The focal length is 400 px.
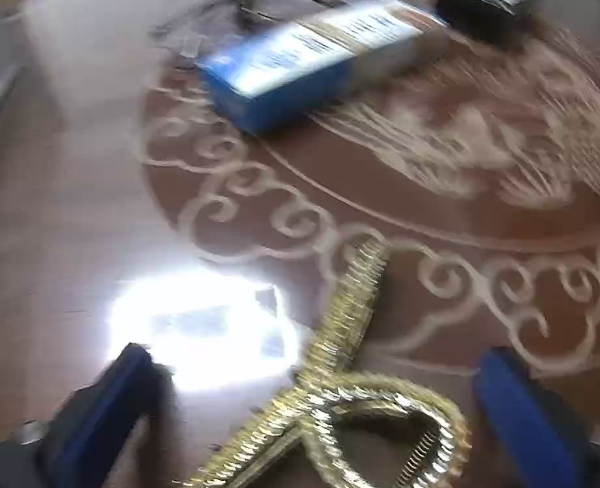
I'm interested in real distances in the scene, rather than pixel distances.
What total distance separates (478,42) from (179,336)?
0.264 metres

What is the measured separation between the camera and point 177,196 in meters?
0.167

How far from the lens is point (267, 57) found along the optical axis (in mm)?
181

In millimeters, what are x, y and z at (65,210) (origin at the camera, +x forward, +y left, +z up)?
(165, 109, 15)

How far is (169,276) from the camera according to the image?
0.475 ft

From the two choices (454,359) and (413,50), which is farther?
(413,50)

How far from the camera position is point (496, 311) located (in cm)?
13.2

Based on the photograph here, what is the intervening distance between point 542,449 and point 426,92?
0.190 metres

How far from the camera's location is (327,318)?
0.416ft

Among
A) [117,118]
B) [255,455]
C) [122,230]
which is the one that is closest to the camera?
[255,455]

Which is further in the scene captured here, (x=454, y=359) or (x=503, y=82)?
(x=503, y=82)

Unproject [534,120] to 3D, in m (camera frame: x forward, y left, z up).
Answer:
(0.193, -0.133, 0.070)

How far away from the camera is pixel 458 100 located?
0.201 metres

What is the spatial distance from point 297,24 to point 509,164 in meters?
0.135

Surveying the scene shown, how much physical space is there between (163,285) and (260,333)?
0.041 meters

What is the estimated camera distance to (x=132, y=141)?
18.9cm

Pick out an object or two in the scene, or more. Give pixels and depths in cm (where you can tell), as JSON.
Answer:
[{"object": "gold rhinestone hair clip", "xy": [337, 436]}, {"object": "round wooden table", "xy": [63, 208], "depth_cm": 16.6}]

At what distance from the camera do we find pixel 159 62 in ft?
0.766
